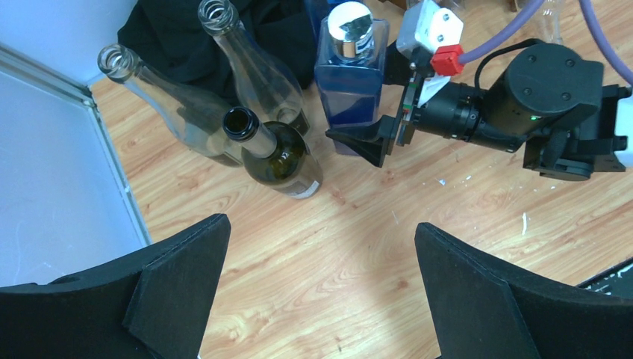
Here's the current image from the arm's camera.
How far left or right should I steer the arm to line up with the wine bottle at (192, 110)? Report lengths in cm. 15.4 to the left
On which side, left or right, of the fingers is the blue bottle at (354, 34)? right
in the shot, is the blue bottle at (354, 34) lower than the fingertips No
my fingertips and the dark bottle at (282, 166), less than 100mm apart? No
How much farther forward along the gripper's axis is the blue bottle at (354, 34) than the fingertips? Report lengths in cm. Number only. 15.6
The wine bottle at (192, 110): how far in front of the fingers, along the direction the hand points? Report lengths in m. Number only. 0.218
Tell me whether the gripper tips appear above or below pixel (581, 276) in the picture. Above
